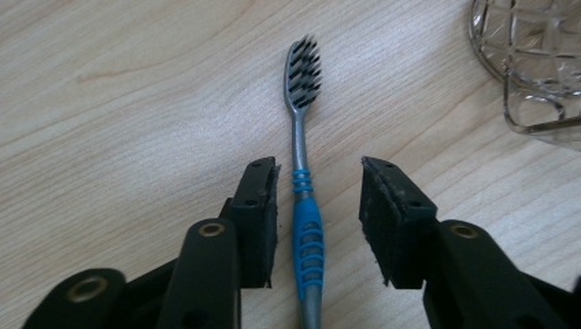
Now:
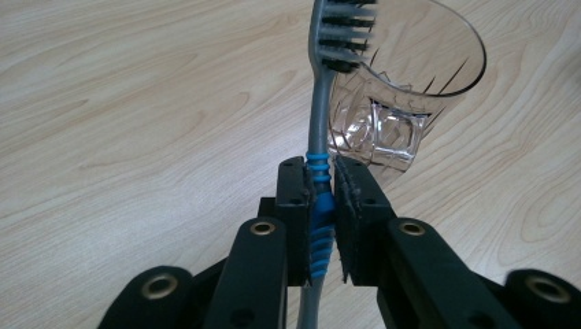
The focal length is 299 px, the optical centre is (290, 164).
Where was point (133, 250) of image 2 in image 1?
[164, 210]
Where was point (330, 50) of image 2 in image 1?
moved
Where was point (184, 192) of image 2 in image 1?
[233, 123]
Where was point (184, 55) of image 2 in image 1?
out of view
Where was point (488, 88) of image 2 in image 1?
out of view
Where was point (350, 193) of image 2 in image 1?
on the gripper
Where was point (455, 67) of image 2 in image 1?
out of view
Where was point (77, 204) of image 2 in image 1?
[80, 137]
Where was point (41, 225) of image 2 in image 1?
[37, 166]
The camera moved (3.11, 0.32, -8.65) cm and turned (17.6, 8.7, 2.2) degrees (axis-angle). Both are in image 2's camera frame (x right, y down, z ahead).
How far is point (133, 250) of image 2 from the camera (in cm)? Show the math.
Same point in image 1: (164, 210)
Lens distortion: small
Corrected for the turn = (164, 210) rotated by (-17.6, -8.7, -2.2) degrees = (92, 328)
Shift in y = 328 - 250 = 78 px
Pixels from centre = 328 - 164 = 164 px
Depth = (focal length × move down - pixels from centre × move ahead) / shift = (299 × 0.32 - 164 × (-8.65)) / 78 = (95.68 - (-1418.6)) / 78 = 1514.28 / 78 = 19.4 cm
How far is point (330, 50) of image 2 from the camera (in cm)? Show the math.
Same point in image 1: it moved, so can't triangulate
Depth ≈ 8.3 cm
